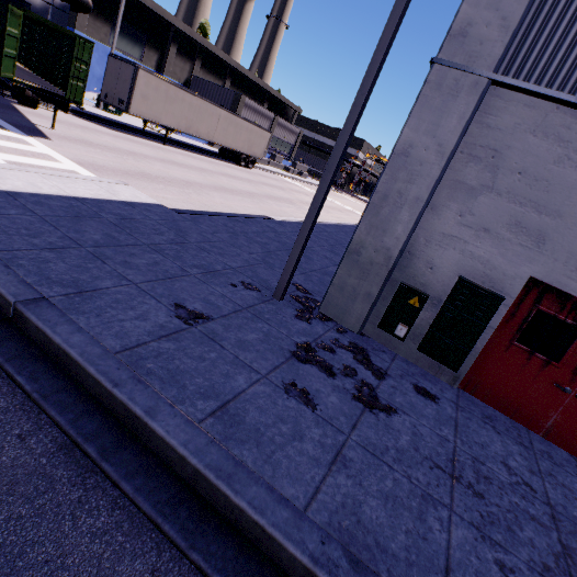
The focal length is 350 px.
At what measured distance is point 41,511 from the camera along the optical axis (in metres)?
2.62

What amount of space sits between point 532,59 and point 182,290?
21.7ft

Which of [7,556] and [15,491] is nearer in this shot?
[7,556]

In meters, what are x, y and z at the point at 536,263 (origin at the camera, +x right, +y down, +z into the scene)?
(4.07, -0.41, 5.56)

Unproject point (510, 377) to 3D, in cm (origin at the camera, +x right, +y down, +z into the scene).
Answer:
(394, 157, 610)

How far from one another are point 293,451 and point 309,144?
78.5 meters

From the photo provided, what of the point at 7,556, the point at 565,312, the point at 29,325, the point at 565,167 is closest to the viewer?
the point at 7,556

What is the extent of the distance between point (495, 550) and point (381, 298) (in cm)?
414

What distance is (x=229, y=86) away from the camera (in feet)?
160

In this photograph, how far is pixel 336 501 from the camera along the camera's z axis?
10.7 feet

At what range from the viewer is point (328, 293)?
711 centimetres

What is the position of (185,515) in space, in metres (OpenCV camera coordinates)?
(-0.81, 1.80, 2.89)

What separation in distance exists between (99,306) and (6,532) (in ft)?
8.53

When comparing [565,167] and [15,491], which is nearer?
[15,491]

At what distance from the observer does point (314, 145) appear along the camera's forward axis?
244 feet

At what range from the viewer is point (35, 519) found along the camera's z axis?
2.57 meters

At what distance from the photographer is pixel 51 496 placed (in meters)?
2.73

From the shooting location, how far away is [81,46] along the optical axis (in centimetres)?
1158

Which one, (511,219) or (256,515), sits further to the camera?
(511,219)

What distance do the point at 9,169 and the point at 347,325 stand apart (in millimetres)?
7977

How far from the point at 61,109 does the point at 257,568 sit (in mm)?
15679

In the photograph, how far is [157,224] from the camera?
8.28 meters

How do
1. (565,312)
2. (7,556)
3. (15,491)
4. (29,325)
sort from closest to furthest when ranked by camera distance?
(7,556) → (15,491) → (29,325) → (565,312)
